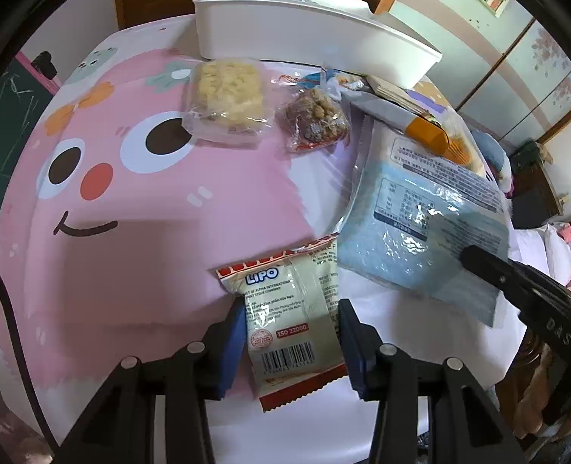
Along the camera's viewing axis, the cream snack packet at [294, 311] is 113 millimeters out.
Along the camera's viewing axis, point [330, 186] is 172 millimeters out.
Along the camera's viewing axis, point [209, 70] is 159 millimeters out.
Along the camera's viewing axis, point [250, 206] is 154 millimeters out.
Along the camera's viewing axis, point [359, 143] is 192 millimeters out.
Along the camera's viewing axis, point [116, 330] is 107 millimeters out.
